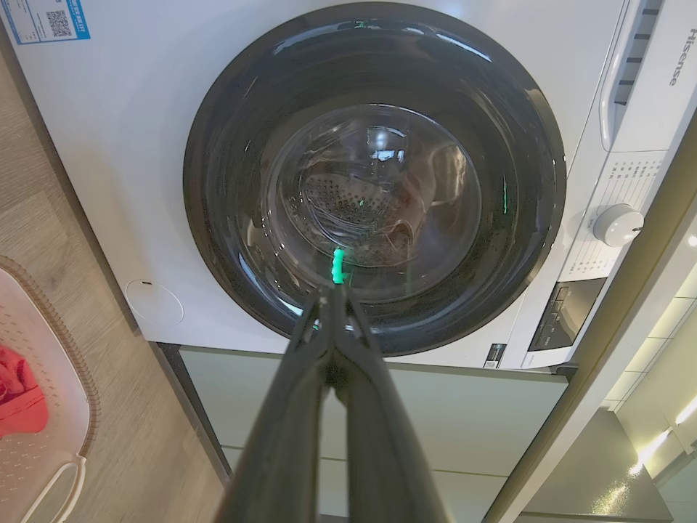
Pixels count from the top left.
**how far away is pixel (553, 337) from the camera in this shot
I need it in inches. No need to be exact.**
About 23 in from the camera.

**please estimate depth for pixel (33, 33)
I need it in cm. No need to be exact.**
I'd estimate 40 cm.

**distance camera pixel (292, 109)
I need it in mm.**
I'd say 407 mm.

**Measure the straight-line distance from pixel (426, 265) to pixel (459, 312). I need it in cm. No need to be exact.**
About 8 cm apart.

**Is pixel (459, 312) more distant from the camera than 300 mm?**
Yes.

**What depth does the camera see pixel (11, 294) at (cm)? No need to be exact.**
Approximately 35 cm.

